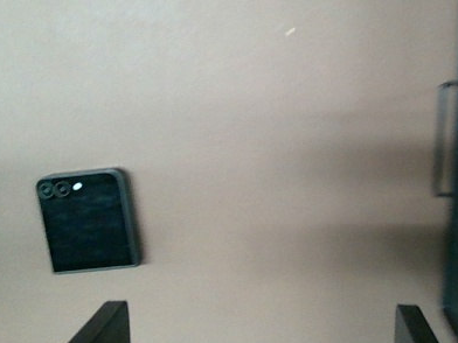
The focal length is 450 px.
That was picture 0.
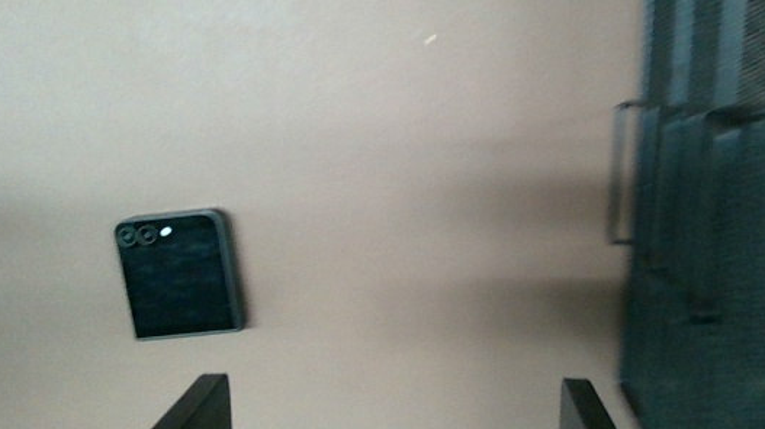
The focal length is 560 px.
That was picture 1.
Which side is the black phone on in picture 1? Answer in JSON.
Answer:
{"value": "left"}
